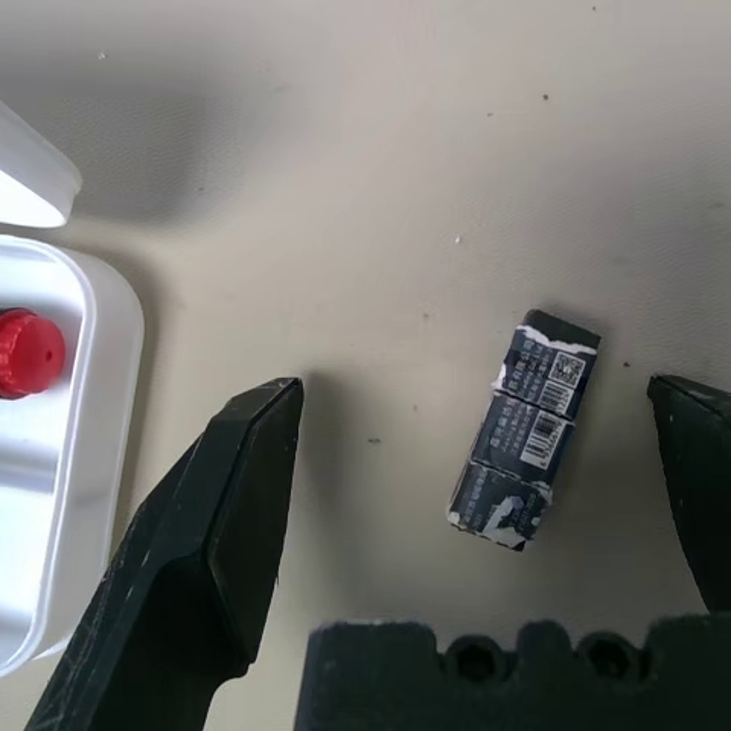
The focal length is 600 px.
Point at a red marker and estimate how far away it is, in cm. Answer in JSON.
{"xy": [6, 351], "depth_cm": 11.7}
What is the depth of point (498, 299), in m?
0.126
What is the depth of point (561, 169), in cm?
12.6
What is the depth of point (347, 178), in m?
0.131
